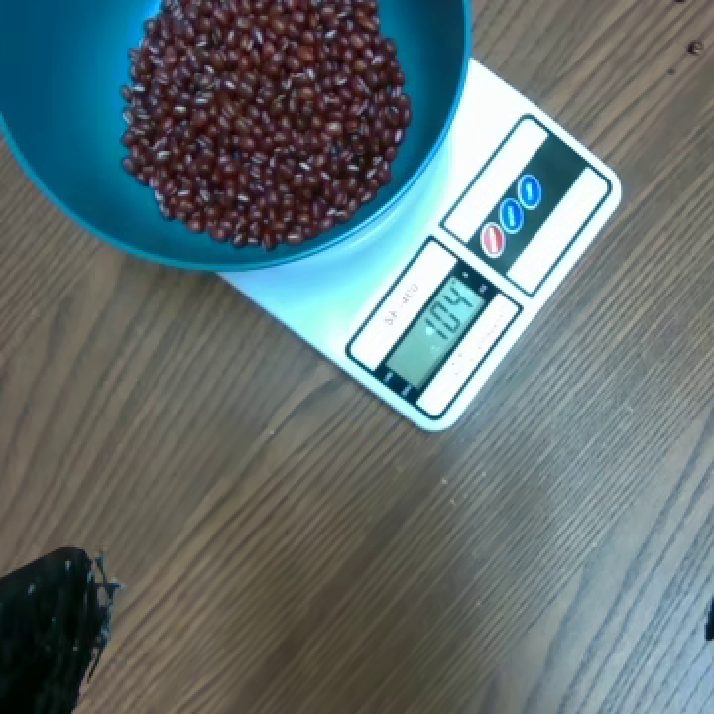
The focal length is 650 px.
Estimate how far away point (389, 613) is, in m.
0.312
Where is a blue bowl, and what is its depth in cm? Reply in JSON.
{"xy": [58, 42], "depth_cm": 24.9}
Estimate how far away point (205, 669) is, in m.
0.310
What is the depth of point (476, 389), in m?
0.302
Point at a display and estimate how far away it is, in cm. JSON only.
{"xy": [441, 326], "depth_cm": 30.0}
